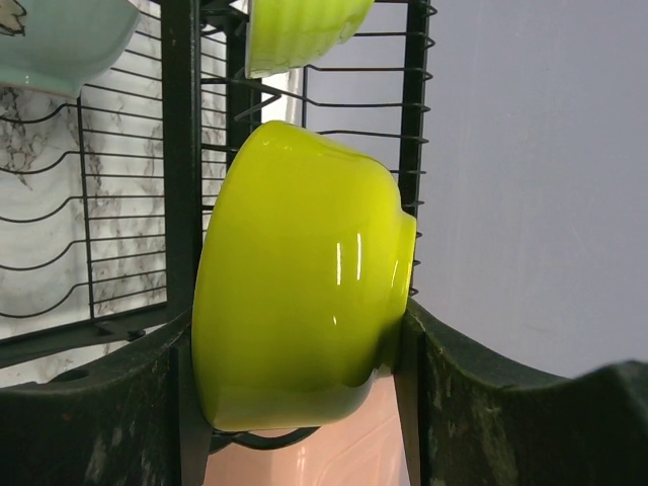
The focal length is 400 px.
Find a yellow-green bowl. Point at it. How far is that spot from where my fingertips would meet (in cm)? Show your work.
Where the fingertips would meet: at (311, 298), depth ≈ 14.9 cm
Yellow-green bowl: at (304, 282), depth ≈ 9.9 cm
Forward = object depth - fingertip depth = 9.9 - 14.9 = -5.0 cm
Right of the fingertips ≈ 0.0 cm
Down from the fingertips ≈ -1.0 cm
Distance = √(forward² + right² + down²) = √((-5.0)² + 0.0² + (-1.0)²) = 5.1 cm
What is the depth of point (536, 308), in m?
0.388
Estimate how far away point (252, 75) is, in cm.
18.2
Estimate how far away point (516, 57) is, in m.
0.401
